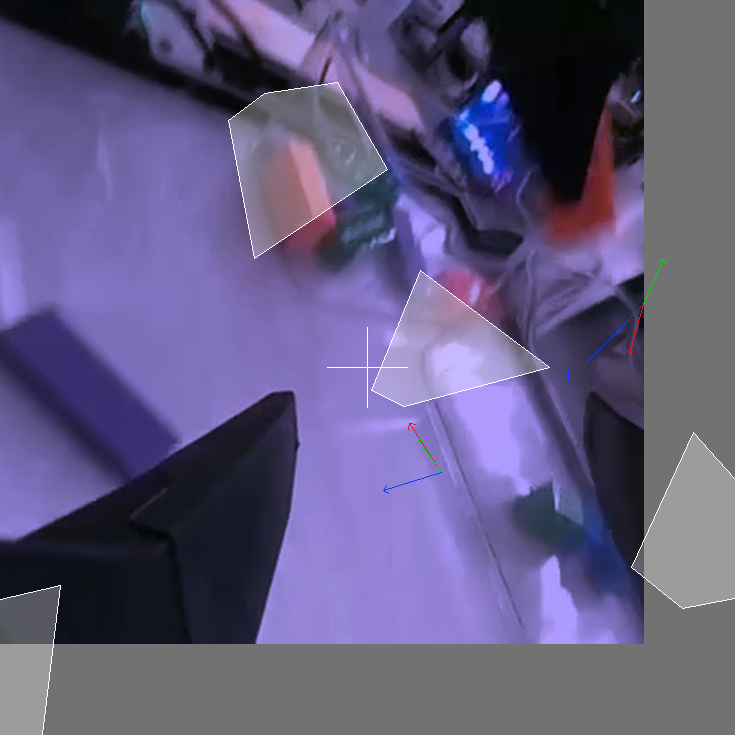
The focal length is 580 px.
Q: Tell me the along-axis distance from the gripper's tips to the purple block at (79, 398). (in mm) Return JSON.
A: {"answer_mm": 100}
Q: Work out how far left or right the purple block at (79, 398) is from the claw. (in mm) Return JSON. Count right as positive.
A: {"right_mm": -125}
